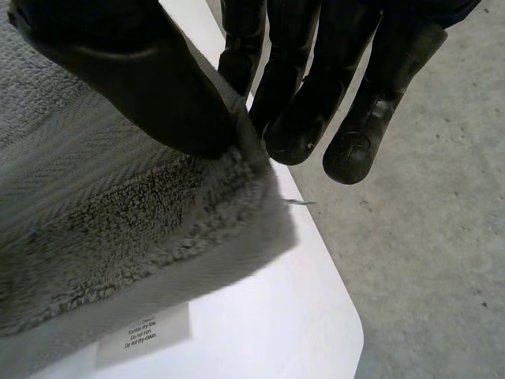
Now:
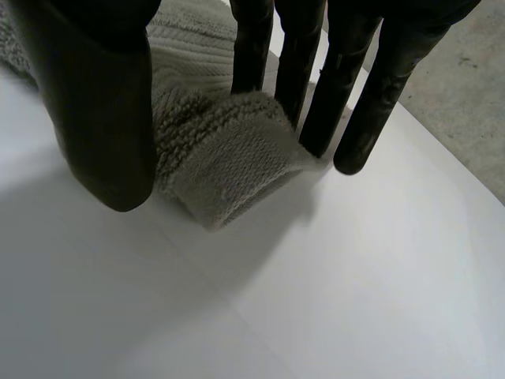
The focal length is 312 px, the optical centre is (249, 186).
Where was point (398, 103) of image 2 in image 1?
[309, 215]
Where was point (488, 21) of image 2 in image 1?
[385, 181]
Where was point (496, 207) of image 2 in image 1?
[353, 329]
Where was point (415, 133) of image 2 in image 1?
[307, 248]
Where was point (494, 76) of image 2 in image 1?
[381, 224]
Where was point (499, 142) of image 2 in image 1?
[373, 276]
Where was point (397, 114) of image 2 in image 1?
[299, 226]
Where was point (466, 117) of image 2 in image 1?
[355, 246]
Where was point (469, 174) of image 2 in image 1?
[345, 293]
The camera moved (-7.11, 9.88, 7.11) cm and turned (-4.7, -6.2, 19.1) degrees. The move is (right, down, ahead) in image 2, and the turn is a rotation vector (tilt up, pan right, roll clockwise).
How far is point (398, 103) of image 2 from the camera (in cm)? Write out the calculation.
Match in image 1: (309, 215)
Lens distortion: small
With the camera's turn undone = (309, 215) rotated by (4.7, 6.2, -19.1) degrees = (346, 163)
Parallax in y = 163 - 103 = 60 px
Pixels from centre = 163 - 186 = -23 px
Depth = (focal length * move down - pixels from centre * move ahead) / parallax = (312 * 9.88 - (-23) * 7.11) / 60 = (3082.56 - (-163.53)) / 60 = 3246.09 / 60 = 54.1 cm
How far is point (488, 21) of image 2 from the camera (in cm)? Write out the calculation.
Match in image 1: (385, 181)
Lens distortion: small
With the camera's turn undone = (385, 181) rotated by (4.7, 6.2, -19.1) degrees = (414, 102)
Parallax in y = 102 - 21 = 81 px
Pixels from centre = 102 - 186 = -84 px
Depth = (focal length * move down - pixels from centre * move ahead) / parallax = (312 * 9.88 - (-84) * 7.11) / 81 = (3082.56 - (-597.24)) / 81 = 3679.8 / 81 = 45.4 cm
